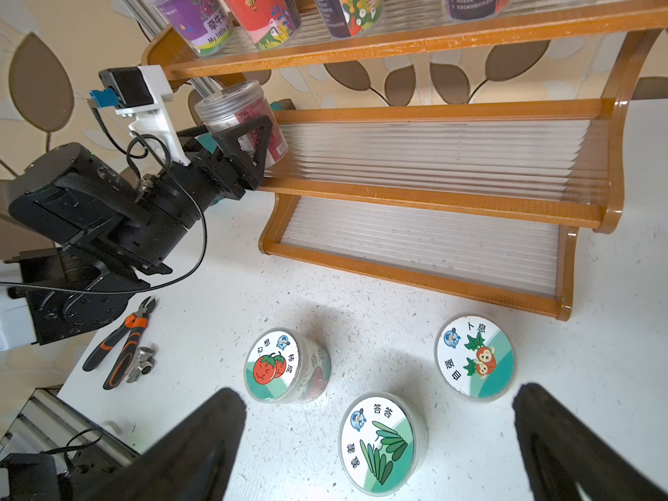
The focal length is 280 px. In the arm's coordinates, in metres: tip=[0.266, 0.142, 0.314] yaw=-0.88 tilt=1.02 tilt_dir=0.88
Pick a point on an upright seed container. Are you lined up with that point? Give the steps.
Upright seed container: pixel (235, 110)
Going straight down, the gripper lands at: (445, 418)
Gap right in the picture ≈ -0.195 m
Gap up in the picture ≈ 0.298 m
Picture right, in the arm's axes = (cos(yaw), sin(yaw)) = (cos(-0.88), sin(-0.88)) = (0.637, -0.771)
Picture up, in the arm's axes = (-sin(yaw), cos(yaw)) = (0.771, 0.637)
Move = gap right × picture right + gap up × picture up = -0.195 × (0.637, -0.771) + 0.298 × (0.771, 0.637) = (0.106, 0.340) m
Goal = tip + move = (0.266, 0.142) + (0.106, 0.340) = (0.372, 0.482) m
Length of the move = √(0.106² + 0.340²) = 0.356 m
Lined up (within 0.02 m)? 0.356 ≥ 0.02, so no
